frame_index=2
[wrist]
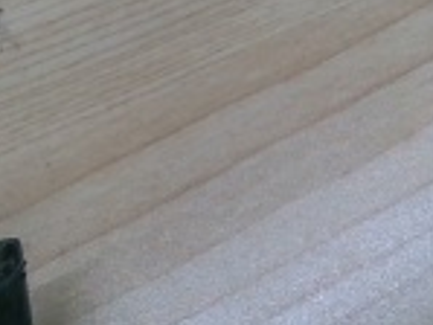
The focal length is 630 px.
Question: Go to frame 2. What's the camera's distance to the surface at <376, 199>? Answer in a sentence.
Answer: Relative to the camera, the surface at <376, 199> sits at a depth of 10.6 centimeters.

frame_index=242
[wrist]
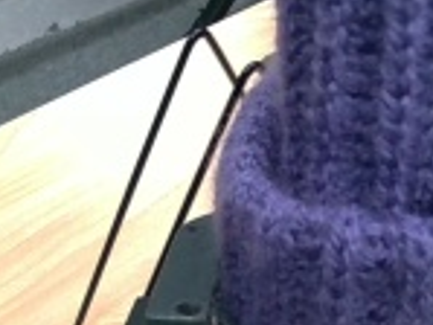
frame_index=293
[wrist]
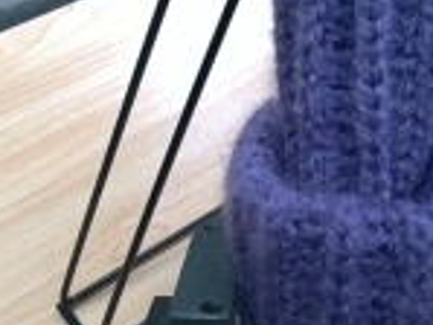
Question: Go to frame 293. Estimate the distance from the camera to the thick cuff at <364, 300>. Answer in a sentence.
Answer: From where the picture was taken, the thick cuff at <364, 300> is about 6.8 centimeters away.

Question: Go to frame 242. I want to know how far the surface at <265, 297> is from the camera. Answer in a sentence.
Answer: The camera sees the surface at <265, 297> at a depth of 7.1 centimeters.

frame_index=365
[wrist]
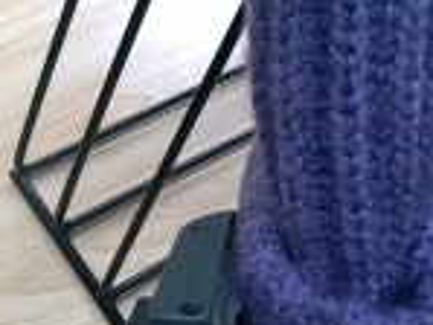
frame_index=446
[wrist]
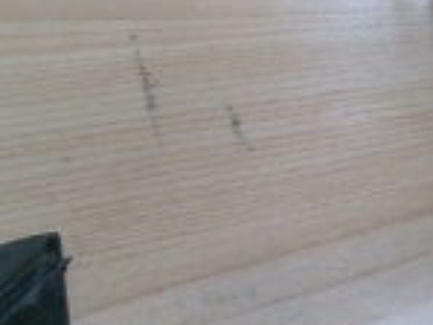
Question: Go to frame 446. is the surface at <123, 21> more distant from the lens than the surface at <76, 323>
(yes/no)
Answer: Yes.

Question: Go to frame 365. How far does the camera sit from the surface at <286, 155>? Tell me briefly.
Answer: The surface at <286, 155> sits 7.9 centimeters from the camera.

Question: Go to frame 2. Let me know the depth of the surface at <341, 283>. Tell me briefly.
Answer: The surface at <341, 283> is at a depth of 10.0 centimeters.

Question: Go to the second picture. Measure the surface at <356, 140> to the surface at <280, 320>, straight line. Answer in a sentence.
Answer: The actual distance between the surface at <356, 140> and the surface at <280, 320> is close to 2.3 centimeters.

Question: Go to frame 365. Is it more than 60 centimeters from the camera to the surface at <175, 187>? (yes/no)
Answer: No.

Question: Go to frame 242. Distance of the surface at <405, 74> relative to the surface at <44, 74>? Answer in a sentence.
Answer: The distance from the surface at <44, 74> to the surface at <405, 74> is 145.0 centimeters.

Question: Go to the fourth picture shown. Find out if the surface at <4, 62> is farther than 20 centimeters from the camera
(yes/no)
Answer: Yes.

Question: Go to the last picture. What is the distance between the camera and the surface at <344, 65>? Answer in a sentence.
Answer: The image puts the surface at <344, 65> at a depth of 19.0 centimeters.

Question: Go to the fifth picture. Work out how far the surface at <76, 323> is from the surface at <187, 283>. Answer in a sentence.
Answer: A string stretched from the surface at <76, 323> to the surface at <187, 283> would measure 2.6 centimeters.

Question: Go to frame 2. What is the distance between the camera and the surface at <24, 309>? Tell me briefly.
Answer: The depth of the surface at <24, 309> is 8.3 centimeters.

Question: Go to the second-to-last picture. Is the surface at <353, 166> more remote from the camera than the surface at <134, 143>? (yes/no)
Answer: No.

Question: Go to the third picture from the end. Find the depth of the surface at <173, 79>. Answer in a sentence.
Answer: In camera coordinates, the surface at <173, 79> has a depth of 38.5 centimeters.

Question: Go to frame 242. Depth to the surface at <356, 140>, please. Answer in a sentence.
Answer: The image puts the surface at <356, 140> at a depth of 6.5 centimeters.

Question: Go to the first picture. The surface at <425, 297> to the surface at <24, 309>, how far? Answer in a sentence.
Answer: The surface at <425, 297> and the surface at <24, 309> sit about 6.1 centimeters from each other.

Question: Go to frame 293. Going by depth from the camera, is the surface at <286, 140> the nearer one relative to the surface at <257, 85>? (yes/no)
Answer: Yes.

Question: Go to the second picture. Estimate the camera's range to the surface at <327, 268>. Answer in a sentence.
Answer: Along the camera's viewing axis, the surface at <327, 268> is 6.6 centimeters out.

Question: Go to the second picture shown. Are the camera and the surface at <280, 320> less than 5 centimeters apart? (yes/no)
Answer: No.

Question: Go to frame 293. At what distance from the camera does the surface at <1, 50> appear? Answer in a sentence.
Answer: From the look of it, the surface at <1, 50> is 40.5 centimeters from the camera.

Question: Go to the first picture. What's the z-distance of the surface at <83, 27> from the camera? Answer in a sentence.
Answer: From the look of it, the surface at <83, 27> is 12.8 centimeters from the camera.

